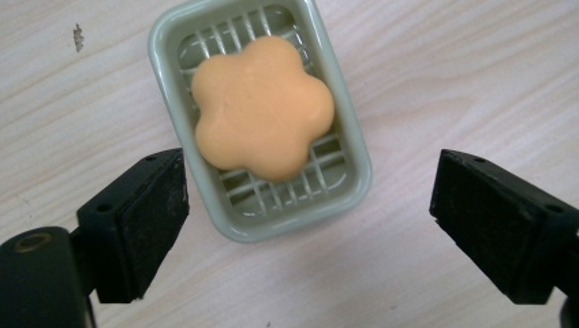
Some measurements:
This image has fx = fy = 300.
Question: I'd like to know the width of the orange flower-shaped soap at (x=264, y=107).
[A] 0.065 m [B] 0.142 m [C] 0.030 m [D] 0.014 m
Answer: A

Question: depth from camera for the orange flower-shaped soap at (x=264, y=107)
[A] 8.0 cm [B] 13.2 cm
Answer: B

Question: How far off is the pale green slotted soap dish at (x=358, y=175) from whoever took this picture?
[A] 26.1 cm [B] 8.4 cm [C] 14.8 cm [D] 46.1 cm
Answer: C

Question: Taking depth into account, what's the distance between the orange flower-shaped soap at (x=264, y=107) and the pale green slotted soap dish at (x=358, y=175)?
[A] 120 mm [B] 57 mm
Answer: B

